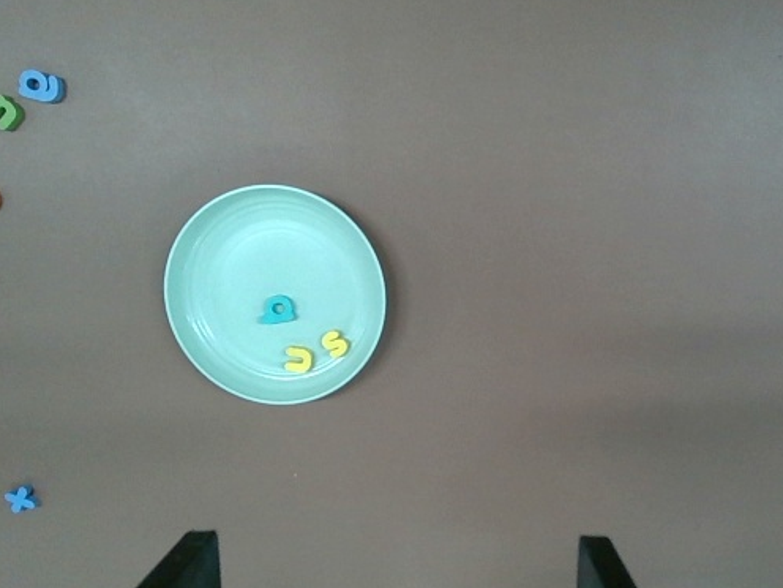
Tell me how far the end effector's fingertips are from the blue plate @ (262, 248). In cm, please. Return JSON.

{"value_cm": 44.0}

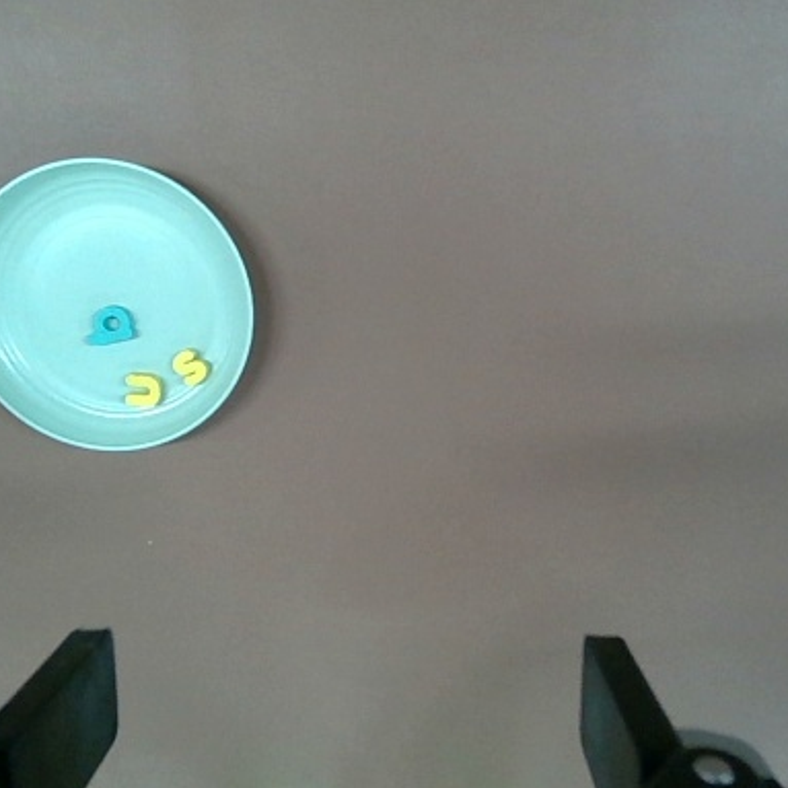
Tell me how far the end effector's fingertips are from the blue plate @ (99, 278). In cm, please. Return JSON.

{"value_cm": 44.8}

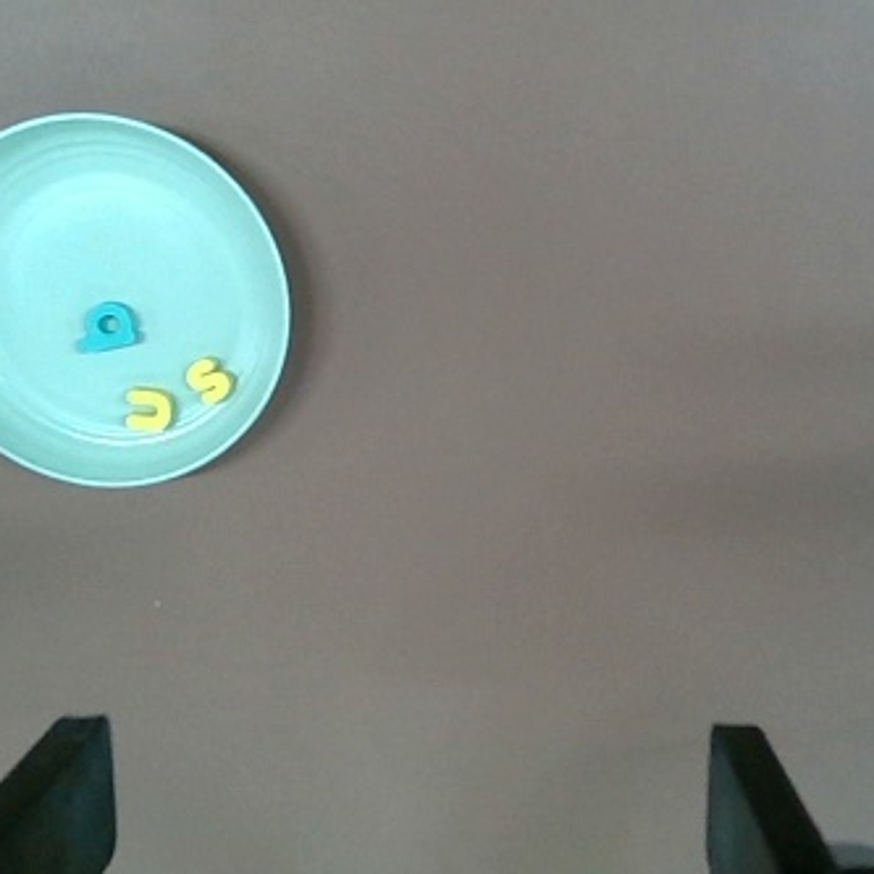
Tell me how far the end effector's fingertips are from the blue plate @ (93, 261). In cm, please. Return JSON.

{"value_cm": 44.7}

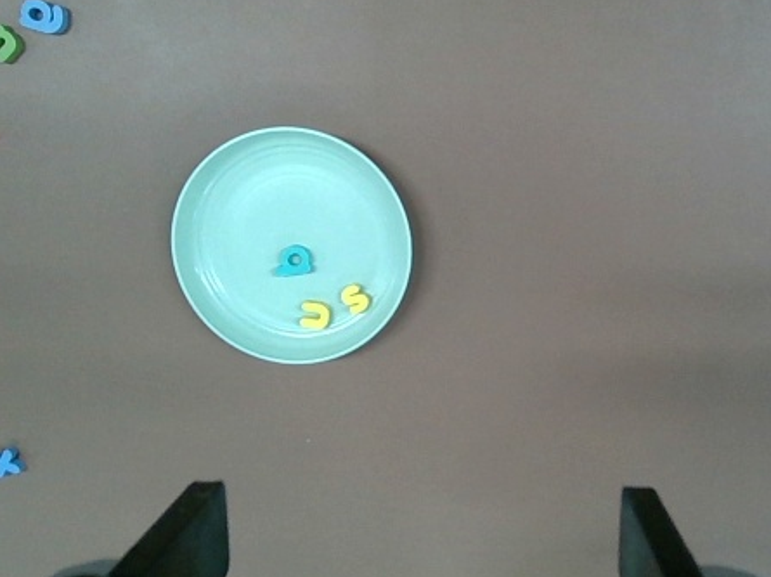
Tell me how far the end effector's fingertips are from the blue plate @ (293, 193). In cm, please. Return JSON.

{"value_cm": 43.8}

